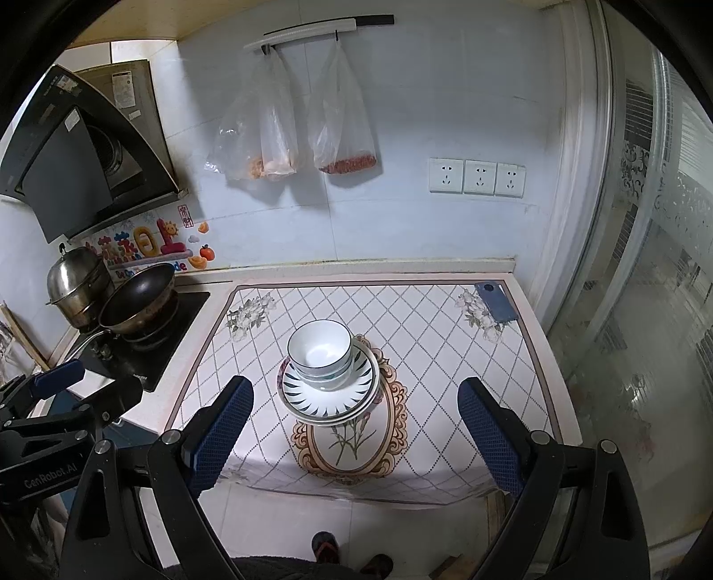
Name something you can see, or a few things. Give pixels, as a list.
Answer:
- glass door [660, 312]

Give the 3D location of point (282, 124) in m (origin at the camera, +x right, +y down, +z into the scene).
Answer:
(-0.158, -0.378, 0.484)

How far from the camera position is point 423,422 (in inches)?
18.29

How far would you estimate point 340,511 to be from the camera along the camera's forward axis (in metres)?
0.914

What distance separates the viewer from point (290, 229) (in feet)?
2.485

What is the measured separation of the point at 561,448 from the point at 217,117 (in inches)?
32.04

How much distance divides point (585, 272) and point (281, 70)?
2.852 feet

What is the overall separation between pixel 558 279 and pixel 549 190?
0.815ft

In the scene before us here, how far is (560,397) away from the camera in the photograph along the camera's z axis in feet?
1.453

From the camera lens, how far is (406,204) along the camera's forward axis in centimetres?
67.8

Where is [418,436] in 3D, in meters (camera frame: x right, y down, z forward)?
(0.109, 0.239, 0.445)

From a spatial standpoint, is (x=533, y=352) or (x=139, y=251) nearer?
(x=533, y=352)

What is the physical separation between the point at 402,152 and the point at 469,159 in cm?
16.9

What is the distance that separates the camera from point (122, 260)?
86.5 centimetres

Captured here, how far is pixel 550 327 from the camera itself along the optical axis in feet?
2.278

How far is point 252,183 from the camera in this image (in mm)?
661

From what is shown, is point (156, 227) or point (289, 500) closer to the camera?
point (156, 227)

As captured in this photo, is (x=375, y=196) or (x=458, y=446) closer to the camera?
(x=458, y=446)
